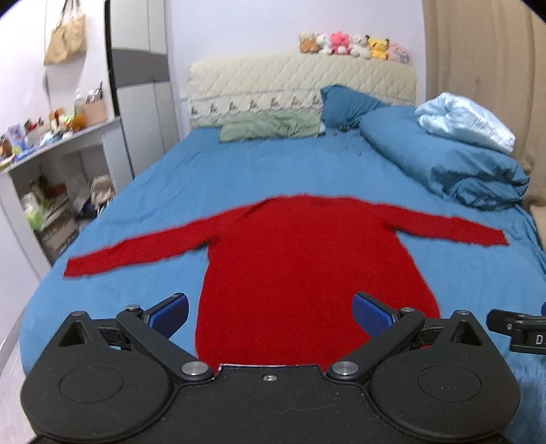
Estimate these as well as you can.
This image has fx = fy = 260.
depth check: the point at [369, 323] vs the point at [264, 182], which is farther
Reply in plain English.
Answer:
The farther one is the point at [264, 182].
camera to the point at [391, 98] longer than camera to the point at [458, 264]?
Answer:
Yes
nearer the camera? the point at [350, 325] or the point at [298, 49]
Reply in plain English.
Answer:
The point at [350, 325].
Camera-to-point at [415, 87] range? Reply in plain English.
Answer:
I'd say 151.7 cm.
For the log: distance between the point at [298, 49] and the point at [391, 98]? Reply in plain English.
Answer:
They're about 80.5 cm apart.
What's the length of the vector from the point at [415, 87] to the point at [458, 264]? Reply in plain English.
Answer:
Just about 185.1 cm.
